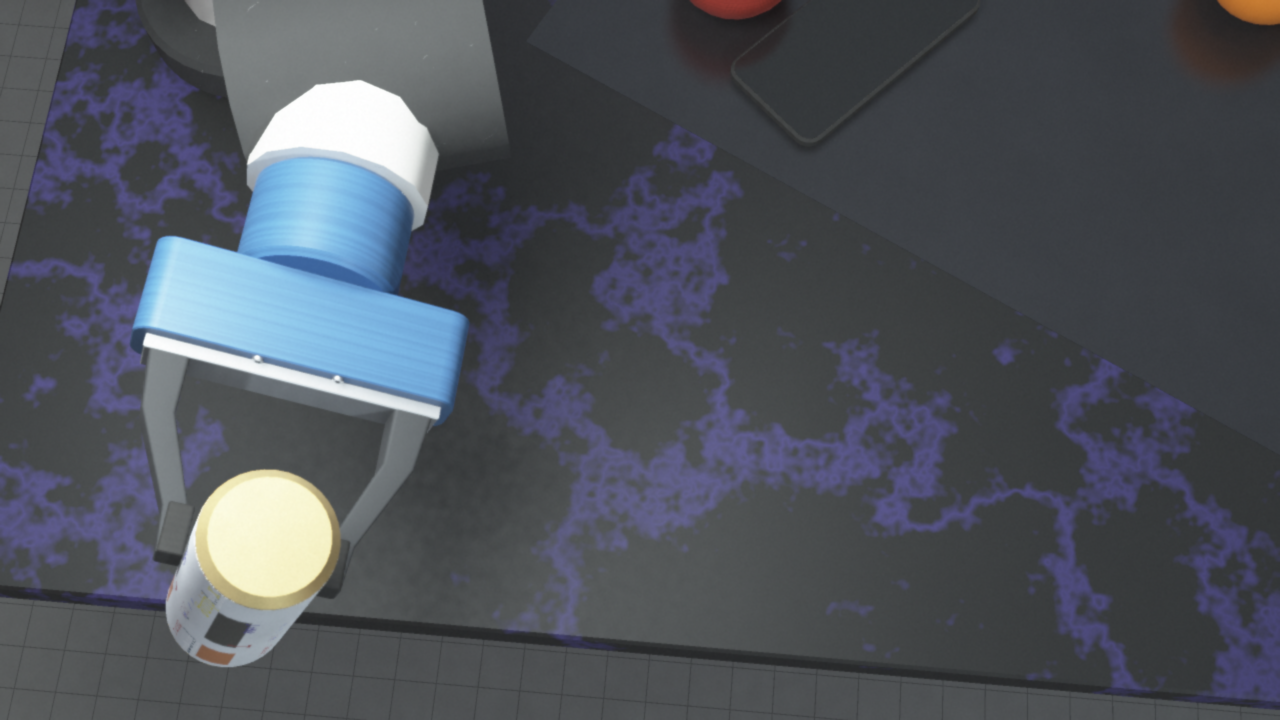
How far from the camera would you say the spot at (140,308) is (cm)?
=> 64.9 centimetres.
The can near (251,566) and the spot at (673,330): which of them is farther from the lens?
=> The spot at (673,330).
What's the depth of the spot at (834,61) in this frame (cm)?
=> 98.1 centimetres.
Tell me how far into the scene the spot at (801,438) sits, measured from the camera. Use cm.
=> 90.5 centimetres.
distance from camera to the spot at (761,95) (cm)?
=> 97.3 centimetres.
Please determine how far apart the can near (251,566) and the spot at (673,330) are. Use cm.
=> 40.0 centimetres.
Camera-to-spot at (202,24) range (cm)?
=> 96.2 centimetres.
